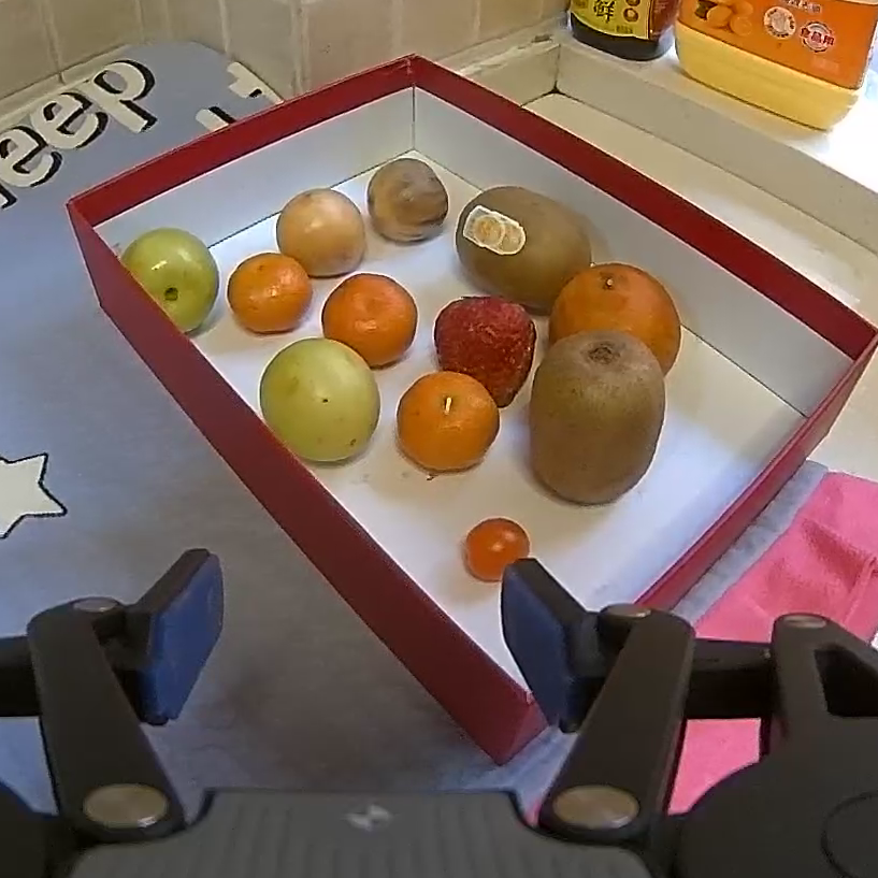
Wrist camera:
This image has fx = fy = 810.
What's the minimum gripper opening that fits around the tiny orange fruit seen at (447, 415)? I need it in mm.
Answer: My estimate is 40 mm.
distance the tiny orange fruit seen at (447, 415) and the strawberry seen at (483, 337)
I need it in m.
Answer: I get 0.042 m.
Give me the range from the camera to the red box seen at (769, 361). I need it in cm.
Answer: Around 33.4 cm.
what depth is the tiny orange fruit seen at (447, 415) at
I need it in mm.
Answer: About 311 mm from the camera.
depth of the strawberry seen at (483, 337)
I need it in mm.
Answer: Close to 332 mm.
